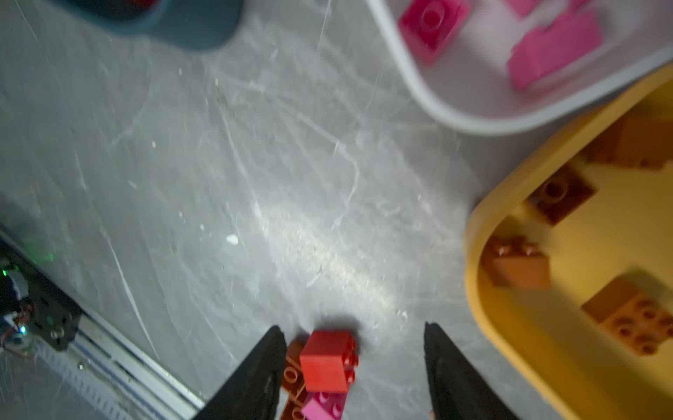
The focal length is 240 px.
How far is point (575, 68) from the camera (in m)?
0.149
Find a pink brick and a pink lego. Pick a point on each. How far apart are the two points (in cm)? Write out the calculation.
Pink brick: at (323, 404), depth ≈ 20.8 cm
Pink lego: at (552, 47), depth ≈ 13.3 cm
Difference across the image ≈ 28.3 cm
Depth difference = 20.8 - 13.3 = 7.5 cm
Total distance = sqrt(difference across the image^2 + depth difference^2) = sqrt(28.3^2 + 7.5^2) = 29.3 cm
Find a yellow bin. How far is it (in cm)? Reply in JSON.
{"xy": [613, 238], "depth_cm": 16.3}
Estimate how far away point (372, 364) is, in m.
0.222
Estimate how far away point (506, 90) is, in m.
0.162
